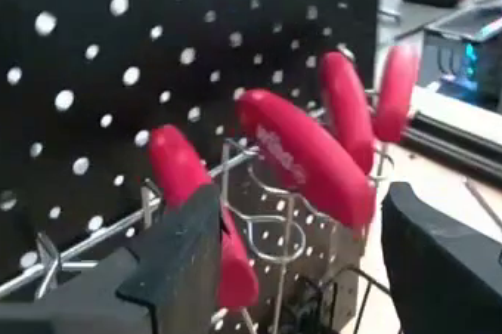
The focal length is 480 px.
<question>The red handle located at (x=315, y=167), left or right of the fingertips, and how much? Give it in inches.</question>
<answer>Right by 0.3 inches</answer>
<question>The distance from the gripper fingertips to the thin metal shaft located at (x=290, y=209) is what? Give it in inches.</question>
<answer>5.9 inches</answer>
<question>How far must you still advance to be level with the red handle located at (x=315, y=167)? Give it in inches.</question>
<answer>2.1 inches</answer>
